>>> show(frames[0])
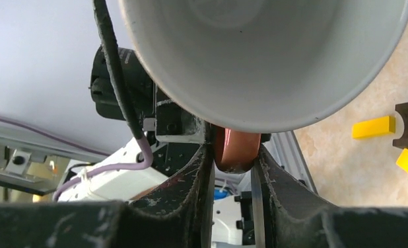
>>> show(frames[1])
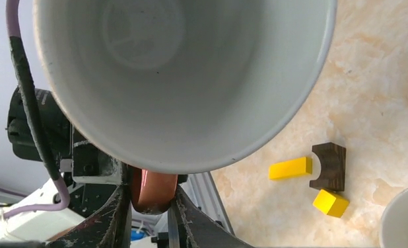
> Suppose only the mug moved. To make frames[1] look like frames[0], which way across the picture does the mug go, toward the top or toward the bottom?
Toward the top.
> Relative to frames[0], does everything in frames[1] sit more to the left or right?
Left.
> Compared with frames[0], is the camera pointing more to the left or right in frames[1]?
Right.
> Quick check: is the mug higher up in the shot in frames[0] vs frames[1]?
Yes.
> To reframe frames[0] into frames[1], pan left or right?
Right.
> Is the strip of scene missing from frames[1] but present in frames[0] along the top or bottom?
Bottom.
